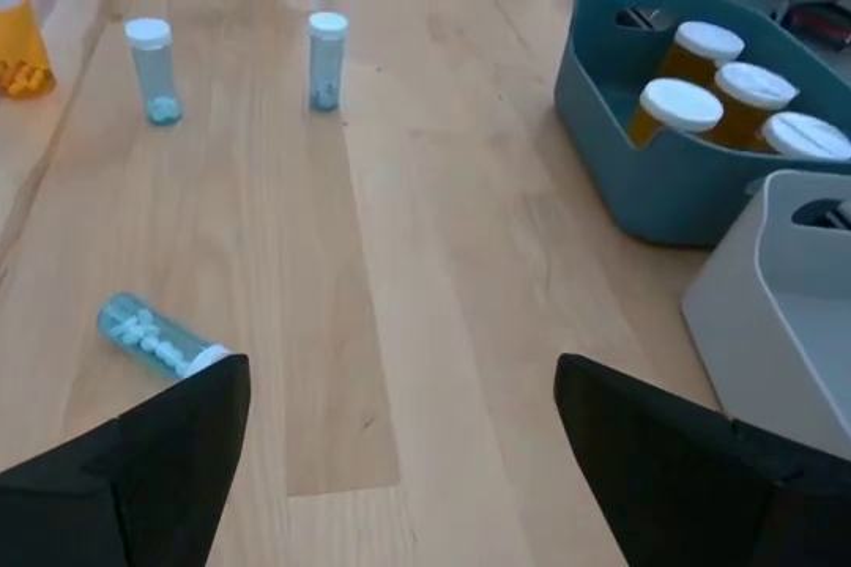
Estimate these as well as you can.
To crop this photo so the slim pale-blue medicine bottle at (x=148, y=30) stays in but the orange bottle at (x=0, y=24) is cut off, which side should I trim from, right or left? Left
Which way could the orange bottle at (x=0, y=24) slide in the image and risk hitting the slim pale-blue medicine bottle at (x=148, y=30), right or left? Right
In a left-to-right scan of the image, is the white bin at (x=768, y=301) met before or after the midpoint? After
